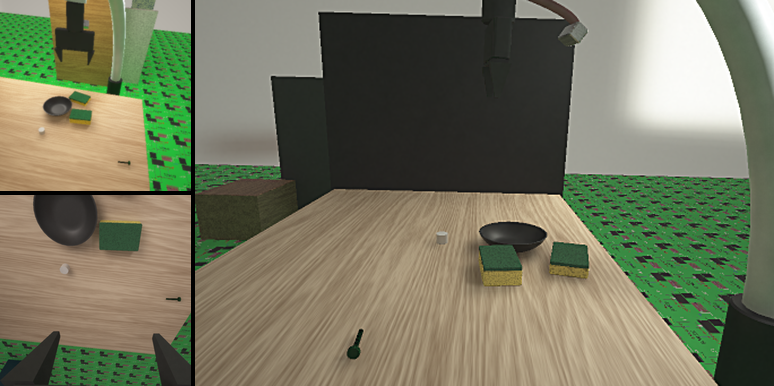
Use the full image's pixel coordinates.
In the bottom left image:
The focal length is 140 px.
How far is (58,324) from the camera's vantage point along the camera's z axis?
1.916 feet

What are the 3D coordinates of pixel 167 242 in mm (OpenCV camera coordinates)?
(183, -124, 356)

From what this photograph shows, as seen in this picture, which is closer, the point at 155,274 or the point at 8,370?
the point at 155,274

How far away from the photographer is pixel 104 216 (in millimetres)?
340

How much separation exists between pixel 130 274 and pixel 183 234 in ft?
0.546

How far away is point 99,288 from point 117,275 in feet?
0.239

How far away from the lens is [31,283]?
48.0cm

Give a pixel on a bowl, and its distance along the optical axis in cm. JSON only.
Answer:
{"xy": [65, 216], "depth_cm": 34.7}

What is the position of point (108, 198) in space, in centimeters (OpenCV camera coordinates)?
(2.8, -20.5, 31.8)

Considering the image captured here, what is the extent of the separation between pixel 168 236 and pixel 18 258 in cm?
41.2

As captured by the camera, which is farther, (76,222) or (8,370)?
(8,370)

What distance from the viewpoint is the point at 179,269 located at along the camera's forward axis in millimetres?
394

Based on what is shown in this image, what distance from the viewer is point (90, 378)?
2.261 metres

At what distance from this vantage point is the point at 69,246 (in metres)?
0.393

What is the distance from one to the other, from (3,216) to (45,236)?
10.1 cm

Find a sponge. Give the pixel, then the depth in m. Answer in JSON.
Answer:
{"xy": [120, 235], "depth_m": 0.329}

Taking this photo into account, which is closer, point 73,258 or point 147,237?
point 147,237

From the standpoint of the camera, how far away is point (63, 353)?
6.236ft

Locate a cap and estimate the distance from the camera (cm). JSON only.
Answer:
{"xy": [64, 268], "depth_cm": 41.2}

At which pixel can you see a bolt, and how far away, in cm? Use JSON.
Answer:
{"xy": [178, 299], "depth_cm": 44.3}

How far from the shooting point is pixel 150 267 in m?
0.402
